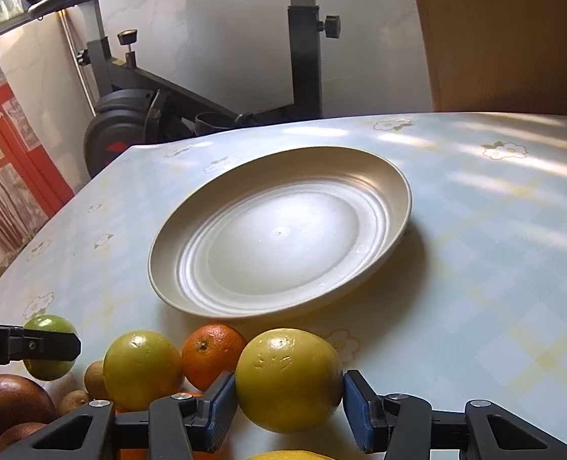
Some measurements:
1. I want to know how far the spot at pixel (220, 19) is from the camera. Answer in inches. Reply in plain English.
The spot at pixel (220, 19) has a depth from the camera of 43.1 inches.
2. what is distance between the spot at pixel (280, 343) and the spot at pixel (463, 26)
Answer in inches. Reply in plain English.
The distance from the spot at pixel (280, 343) to the spot at pixel (463, 26) is 18.5 inches.
3. Give the 3D distance separating the spot at pixel (126, 199) and the spot at pixel (205, 273). Answer in inches. Reply in plain English.
Between the spot at pixel (126, 199) and the spot at pixel (205, 273), the distance is 10.3 inches.
4. How far does the spot at pixel (463, 26) lie from the point of view of this shot, in inches? Reply in plain English.
The spot at pixel (463, 26) has a depth from the camera of 15.7 inches.
5. Not the pixel distance, the real one: how far is the spot at pixel (319, 369) from the spot at pixel (110, 32), in inches? Reply in plain English.
In the real scene, the spot at pixel (319, 369) and the spot at pixel (110, 32) are separated by 57.9 inches, point to point.
6. What depth does the camera see the spot at pixel (126, 199) at, in inches? Reply in plain English.
Measured from the camera, the spot at pixel (126, 199) is 19.1 inches away.
7. Between the spot at pixel (205, 273) and the spot at pixel (280, 343), which is further from where the shot was taken? Reply in plain English.
Depth comparison of the spot at pixel (280, 343) and the spot at pixel (205, 273): the farther is the spot at pixel (205, 273).
8. Say the depth of the spot at pixel (110, 32). Answer in inches. Reply in plain English.
The spot at pixel (110, 32) is at a depth of 46.1 inches.
